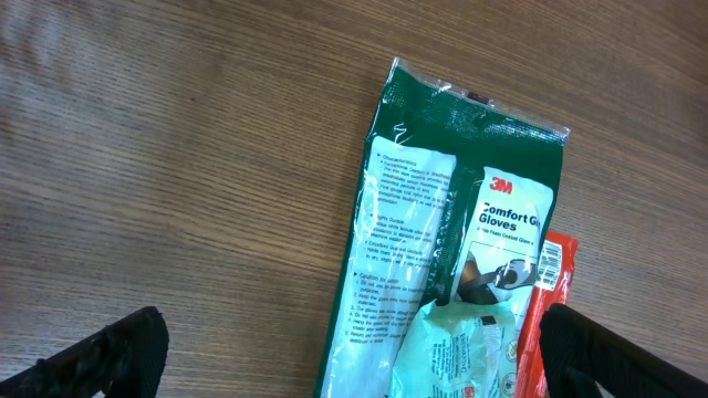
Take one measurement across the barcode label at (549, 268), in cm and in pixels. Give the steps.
Physical size ~ 3.1 cm
Opposite edges: (546, 289), (553, 243)
Size in the image = sqrt((553 - 546)**2 + (289 - 243)**2) = 47 px
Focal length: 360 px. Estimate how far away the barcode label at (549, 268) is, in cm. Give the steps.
Depth = focal length * physical size / size in the image = 360 * 3.1 / 47 = 23.7 cm
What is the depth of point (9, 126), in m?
0.17
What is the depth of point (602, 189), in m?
0.26
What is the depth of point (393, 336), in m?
0.20
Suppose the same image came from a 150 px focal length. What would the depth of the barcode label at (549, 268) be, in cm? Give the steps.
Depth = focal length * physical size / size in the image = 150 * 3.1 / 47 = 9.9 cm
